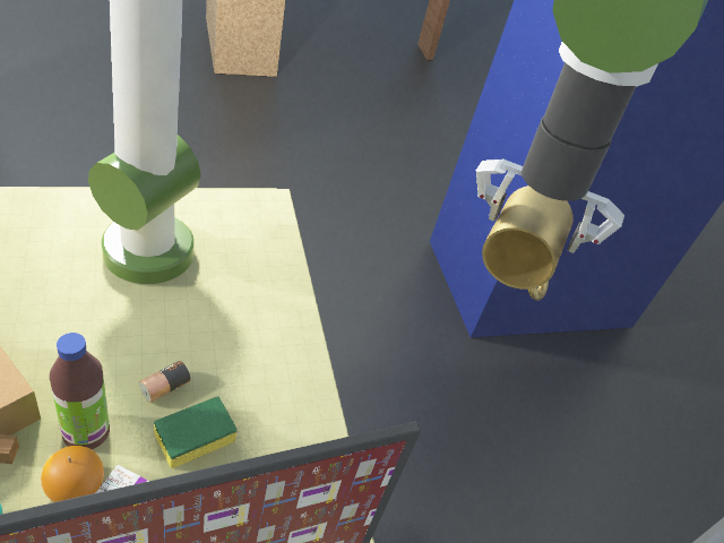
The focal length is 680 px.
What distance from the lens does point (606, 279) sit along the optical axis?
1992mm

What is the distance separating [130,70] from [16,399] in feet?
1.399

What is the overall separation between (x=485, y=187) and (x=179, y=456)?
50.0 centimetres

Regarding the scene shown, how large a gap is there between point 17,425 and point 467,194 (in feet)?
4.825

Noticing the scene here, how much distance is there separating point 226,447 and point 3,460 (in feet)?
0.875

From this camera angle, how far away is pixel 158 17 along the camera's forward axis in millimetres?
793

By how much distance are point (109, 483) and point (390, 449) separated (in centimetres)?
47.6

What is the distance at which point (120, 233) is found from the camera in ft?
3.566

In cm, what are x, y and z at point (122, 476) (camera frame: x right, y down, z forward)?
(-28.4, 24.4, 80.3)

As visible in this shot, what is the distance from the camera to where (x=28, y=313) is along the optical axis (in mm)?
985

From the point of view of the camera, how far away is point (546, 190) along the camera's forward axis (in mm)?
661

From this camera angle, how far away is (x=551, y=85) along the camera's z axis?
1595mm

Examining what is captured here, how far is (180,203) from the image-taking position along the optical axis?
1.218m

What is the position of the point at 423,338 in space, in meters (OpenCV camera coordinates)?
(0.184, 0.200, 2.013)

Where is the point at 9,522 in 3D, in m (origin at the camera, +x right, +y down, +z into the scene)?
(-0.191, 0.136, 0.366)

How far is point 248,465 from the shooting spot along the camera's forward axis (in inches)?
16.39

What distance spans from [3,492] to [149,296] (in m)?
0.349

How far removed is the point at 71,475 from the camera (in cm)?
76.7
